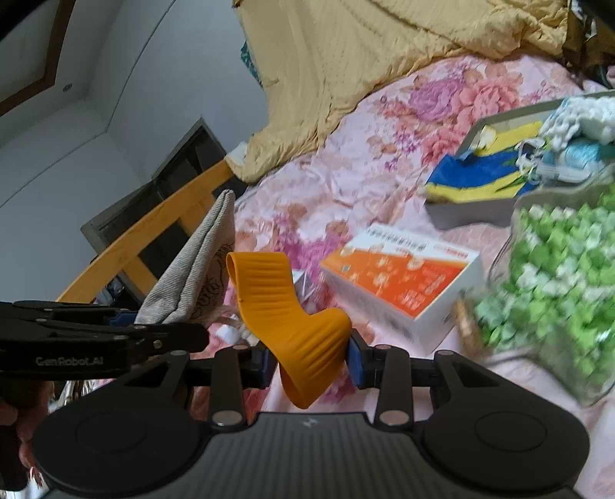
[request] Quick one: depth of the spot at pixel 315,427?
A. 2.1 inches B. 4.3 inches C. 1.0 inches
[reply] A.
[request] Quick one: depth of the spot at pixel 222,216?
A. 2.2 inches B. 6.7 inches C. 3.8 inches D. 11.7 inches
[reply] B.
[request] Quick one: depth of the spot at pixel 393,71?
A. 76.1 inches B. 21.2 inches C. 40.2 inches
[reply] B.
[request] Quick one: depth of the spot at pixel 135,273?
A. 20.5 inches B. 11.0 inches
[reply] A.
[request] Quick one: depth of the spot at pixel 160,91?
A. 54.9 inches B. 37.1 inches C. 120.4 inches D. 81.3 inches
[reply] A.
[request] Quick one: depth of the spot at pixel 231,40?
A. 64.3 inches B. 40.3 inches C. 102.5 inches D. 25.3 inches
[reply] B.
